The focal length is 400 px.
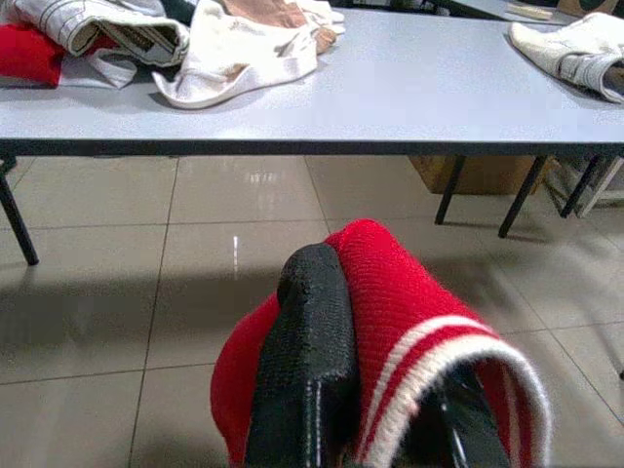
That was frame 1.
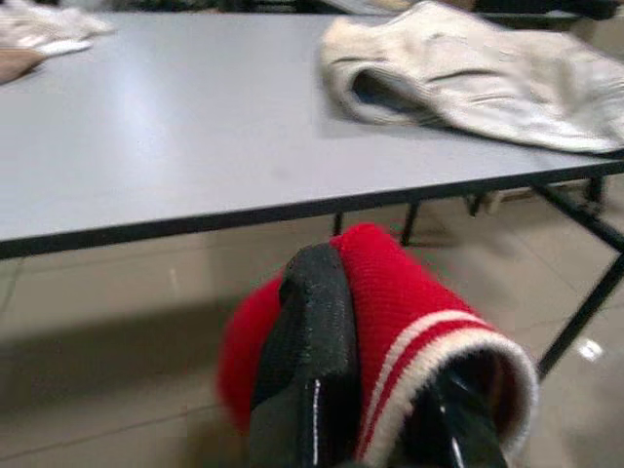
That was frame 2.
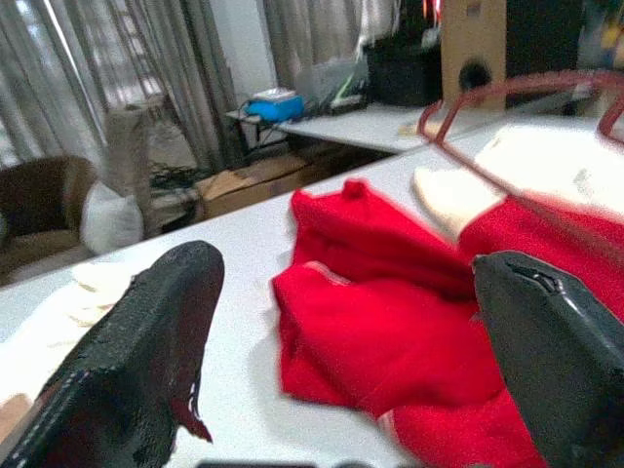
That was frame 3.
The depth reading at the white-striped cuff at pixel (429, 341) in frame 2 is 2.2 inches.
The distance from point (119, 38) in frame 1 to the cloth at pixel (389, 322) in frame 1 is 16.8 inches.
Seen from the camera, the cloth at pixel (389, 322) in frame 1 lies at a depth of 2.3 inches.
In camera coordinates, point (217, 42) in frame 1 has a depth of 16.1 inches.
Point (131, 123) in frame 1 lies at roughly 13.8 inches from the camera.
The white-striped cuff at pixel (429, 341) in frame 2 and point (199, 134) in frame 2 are 14.3 inches apart.
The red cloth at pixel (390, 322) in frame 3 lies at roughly 11.6 inches from the camera.
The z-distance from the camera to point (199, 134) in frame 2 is 14.9 inches.
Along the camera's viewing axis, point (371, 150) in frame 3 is 37.9 inches out.
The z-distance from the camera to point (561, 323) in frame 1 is 47.0 inches.
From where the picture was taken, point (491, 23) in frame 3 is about 36.9 inches away.
